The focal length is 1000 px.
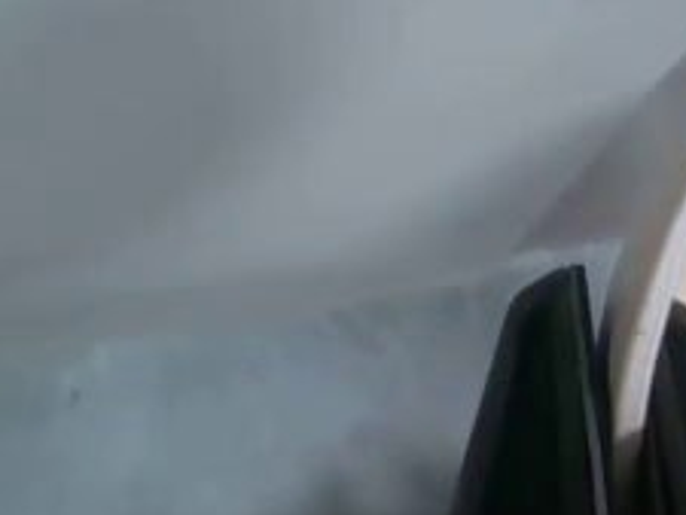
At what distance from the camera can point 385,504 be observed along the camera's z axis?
78.0 cm

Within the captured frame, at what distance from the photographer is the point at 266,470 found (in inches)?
30.50

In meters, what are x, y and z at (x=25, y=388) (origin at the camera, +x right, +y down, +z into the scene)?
(-0.225, 0.097, 0.768)

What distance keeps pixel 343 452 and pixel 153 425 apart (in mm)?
142

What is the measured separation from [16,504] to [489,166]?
45.1 centimetres

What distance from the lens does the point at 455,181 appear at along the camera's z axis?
0.509 meters

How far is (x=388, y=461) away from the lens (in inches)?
31.06

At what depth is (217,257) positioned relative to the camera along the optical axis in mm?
555

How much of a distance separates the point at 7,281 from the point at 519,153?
259 millimetres

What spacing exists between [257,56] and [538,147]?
180 mm

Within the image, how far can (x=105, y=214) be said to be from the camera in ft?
1.523

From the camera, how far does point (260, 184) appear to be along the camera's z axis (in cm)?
46.1

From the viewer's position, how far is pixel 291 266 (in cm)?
60.4

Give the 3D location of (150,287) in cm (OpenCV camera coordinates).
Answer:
(-10.5, 1.9, 59.0)

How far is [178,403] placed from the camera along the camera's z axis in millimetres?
778

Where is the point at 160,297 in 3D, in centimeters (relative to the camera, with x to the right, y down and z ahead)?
(-10.3, 2.5, 60.9)

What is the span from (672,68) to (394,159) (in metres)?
0.129
